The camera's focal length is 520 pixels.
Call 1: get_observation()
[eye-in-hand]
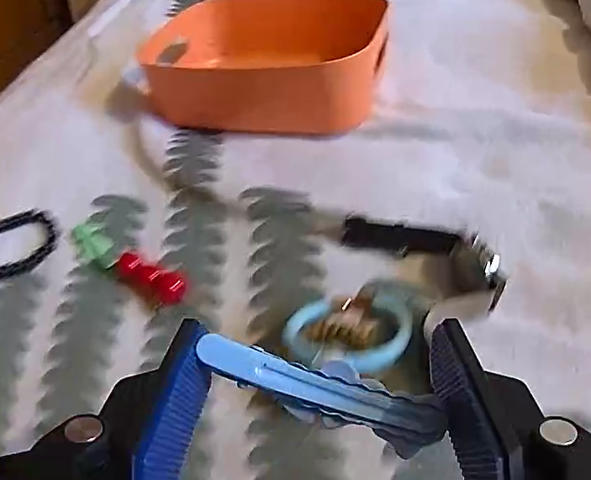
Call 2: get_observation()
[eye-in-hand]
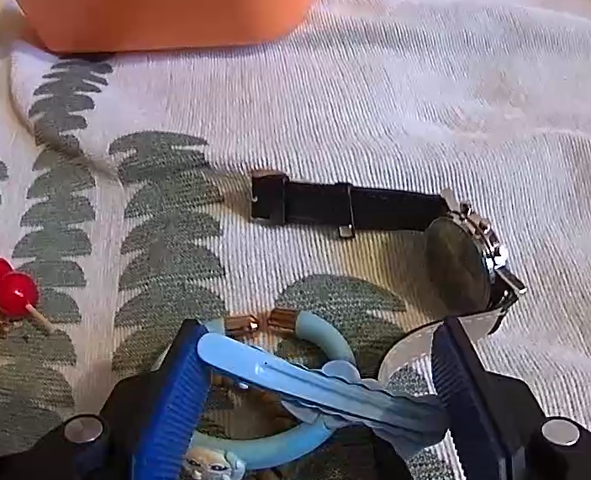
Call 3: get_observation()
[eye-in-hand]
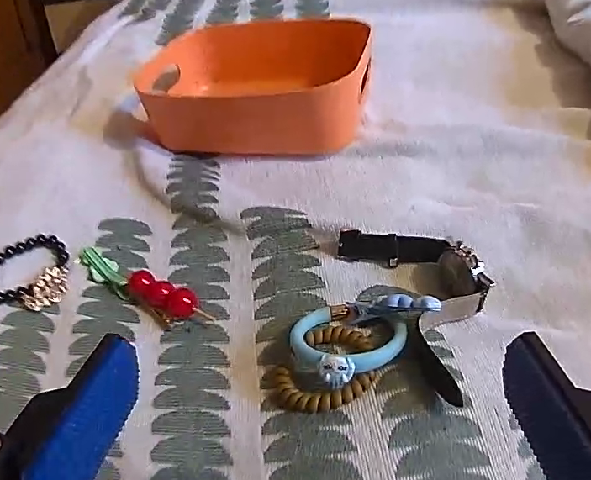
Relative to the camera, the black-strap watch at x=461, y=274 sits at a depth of 0.298 m.
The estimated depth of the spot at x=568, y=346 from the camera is 0.269 m.
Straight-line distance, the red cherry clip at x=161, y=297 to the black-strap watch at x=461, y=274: 0.187 m.
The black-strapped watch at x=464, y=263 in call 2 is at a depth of 0.161 m.
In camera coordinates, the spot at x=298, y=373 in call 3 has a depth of 0.276 m.
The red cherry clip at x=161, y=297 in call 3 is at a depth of 0.327 m.
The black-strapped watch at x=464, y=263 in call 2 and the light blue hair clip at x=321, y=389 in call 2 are 0.074 m apart.
